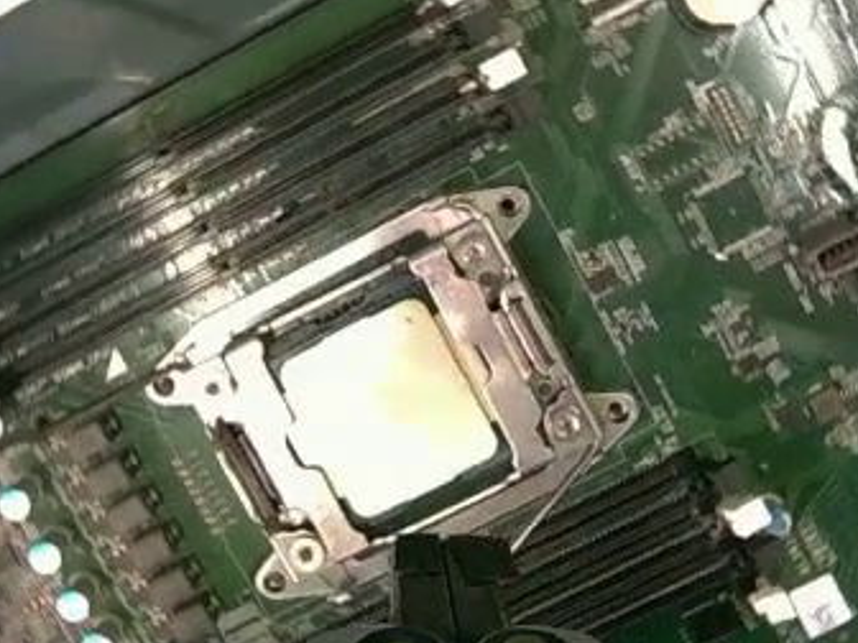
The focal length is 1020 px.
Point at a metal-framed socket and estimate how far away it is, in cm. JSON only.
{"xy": [466, 269], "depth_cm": 23.8}
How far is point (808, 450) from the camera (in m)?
0.244
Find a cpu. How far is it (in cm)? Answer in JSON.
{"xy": [386, 422], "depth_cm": 24.0}
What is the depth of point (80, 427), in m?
0.246
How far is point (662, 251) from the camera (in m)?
0.241
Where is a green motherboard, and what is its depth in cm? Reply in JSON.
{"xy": [721, 154], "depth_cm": 23.9}
